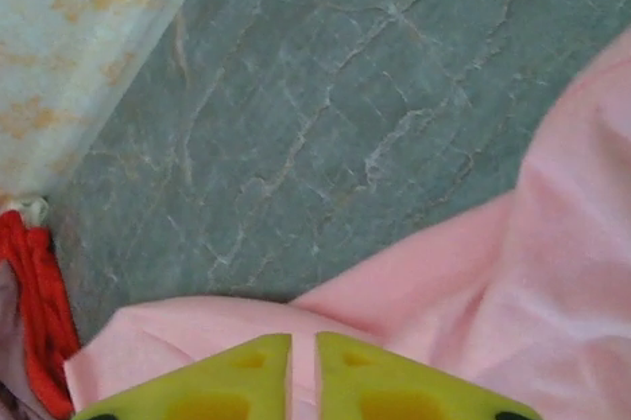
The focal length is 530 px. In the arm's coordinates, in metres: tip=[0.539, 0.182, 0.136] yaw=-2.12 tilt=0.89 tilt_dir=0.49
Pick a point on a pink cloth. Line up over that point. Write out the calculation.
Pink cloth: pixel (573, 294)
Where the gripper would land: (557, 254)
Gap right in the picture ≈ 0.005 m
Gap up in the picture ≈ -0.012 m
Picture right, in the arm's axes = (cos(yaw), sin(yaw)) = (cos(-2.12), sin(-2.12)) = (-0.522, -0.853)
Picture up, in the arm's axes = (-sin(yaw), cos(yaw)) = (0.853, -0.522)
Move = gap right · picture right + gap up · picture up = 0.005 · (-0.522, -0.853) + (-0.012) · (0.853, -0.522) = (-0.013, 0.002) m
Goal = tip + move = (0.539, 0.182) + (-0.013, 0.002) = (0.526, 0.184) m
Distance to move = √((-0.013)² + 0.002²) = 0.013 m
Lined up before moving (within 0.02 m)? 0.013 < 0.02, so yes
